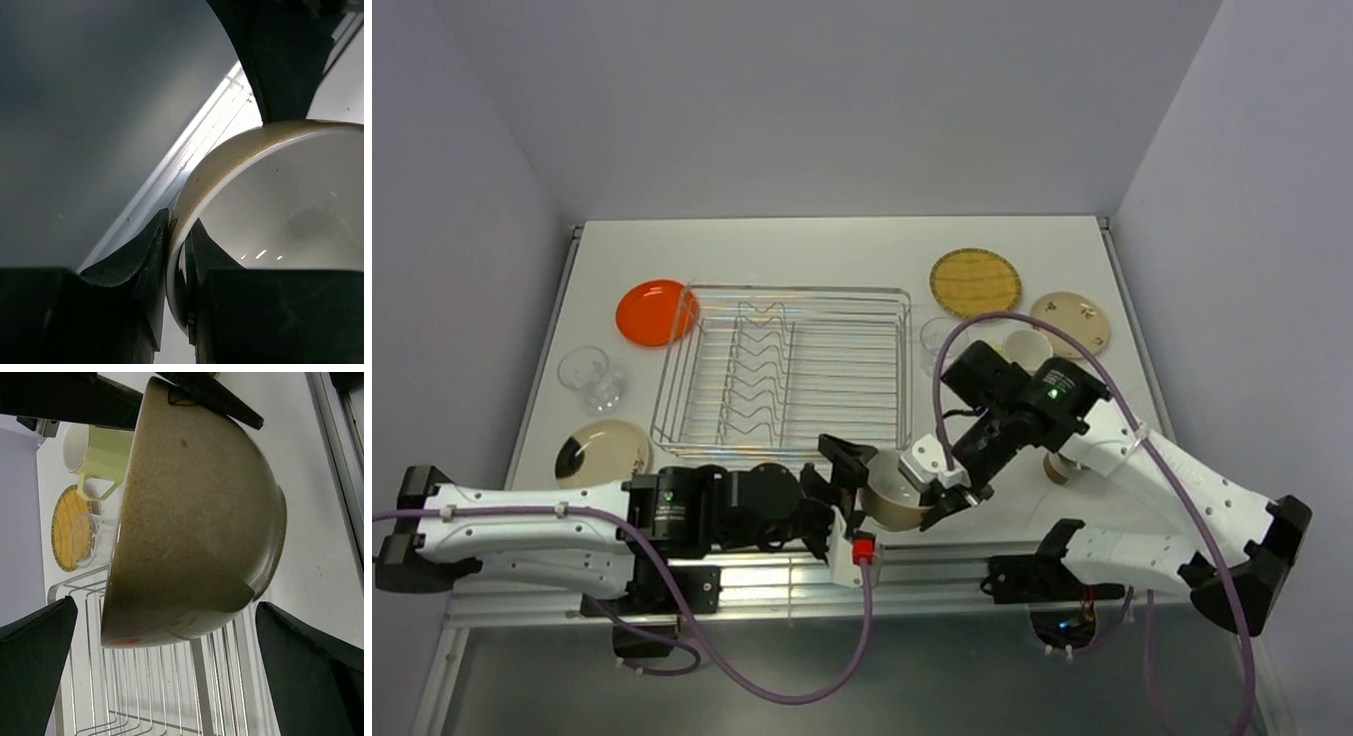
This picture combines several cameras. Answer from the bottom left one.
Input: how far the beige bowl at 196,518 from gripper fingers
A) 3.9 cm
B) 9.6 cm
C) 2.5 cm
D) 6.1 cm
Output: D
